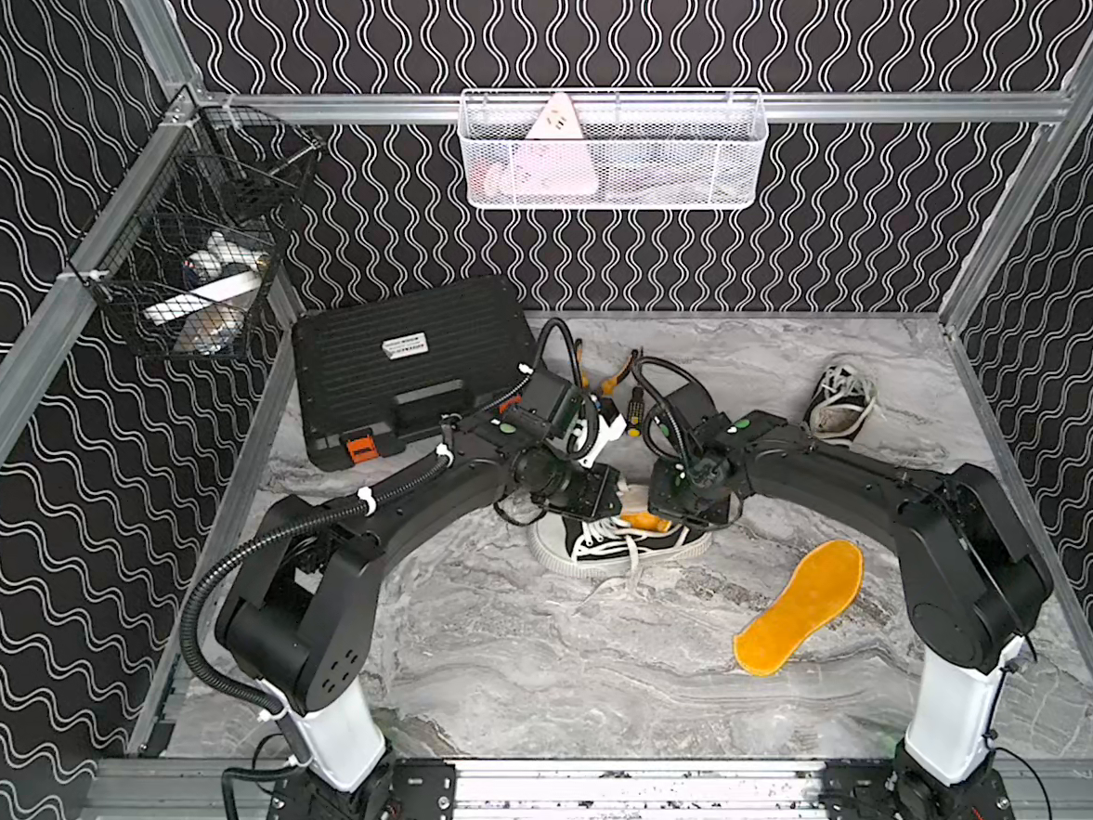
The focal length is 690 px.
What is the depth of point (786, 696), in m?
0.835
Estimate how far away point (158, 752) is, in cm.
81.1
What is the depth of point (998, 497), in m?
0.525
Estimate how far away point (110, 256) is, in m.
0.742
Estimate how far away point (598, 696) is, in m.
0.834
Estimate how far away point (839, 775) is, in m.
0.770
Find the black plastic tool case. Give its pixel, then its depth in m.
(370, 376), 1.057 m
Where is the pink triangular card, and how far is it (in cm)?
(539, 170), 89.6 cm
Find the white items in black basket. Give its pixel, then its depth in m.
(208, 318), 0.839 m
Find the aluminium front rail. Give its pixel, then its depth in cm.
(147, 809), 75.6 cm
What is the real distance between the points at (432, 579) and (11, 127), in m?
0.662
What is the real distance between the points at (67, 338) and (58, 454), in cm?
12.6
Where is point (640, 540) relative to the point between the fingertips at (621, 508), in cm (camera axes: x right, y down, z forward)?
2.4, 4.2, 0.4
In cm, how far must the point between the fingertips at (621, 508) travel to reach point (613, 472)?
10.7
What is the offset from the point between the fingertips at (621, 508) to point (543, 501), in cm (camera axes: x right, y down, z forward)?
-9.2, -2.5, -10.5
